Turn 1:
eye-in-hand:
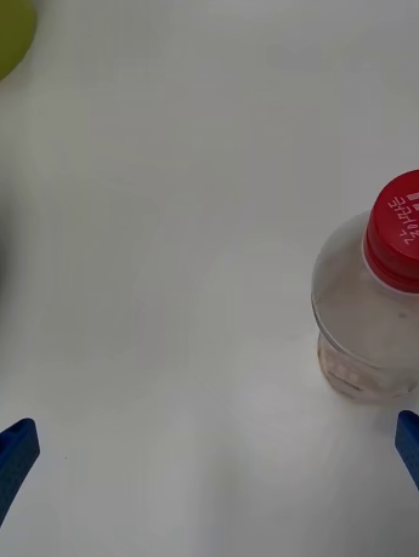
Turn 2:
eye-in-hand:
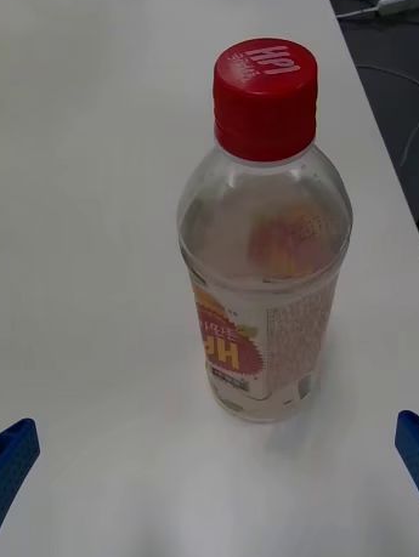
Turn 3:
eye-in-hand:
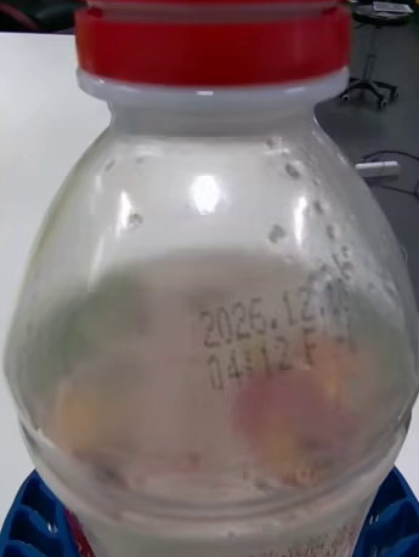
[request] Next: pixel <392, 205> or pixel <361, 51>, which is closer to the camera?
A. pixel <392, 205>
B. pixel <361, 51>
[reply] A
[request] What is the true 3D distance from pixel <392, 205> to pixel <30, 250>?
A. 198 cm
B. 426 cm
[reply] A
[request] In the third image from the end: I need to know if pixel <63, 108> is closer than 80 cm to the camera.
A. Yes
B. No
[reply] A
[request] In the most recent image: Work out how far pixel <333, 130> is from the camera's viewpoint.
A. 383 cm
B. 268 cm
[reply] B
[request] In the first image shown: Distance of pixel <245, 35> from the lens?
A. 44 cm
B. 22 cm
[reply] A
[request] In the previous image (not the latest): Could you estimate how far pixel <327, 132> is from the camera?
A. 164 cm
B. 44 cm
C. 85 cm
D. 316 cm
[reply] B
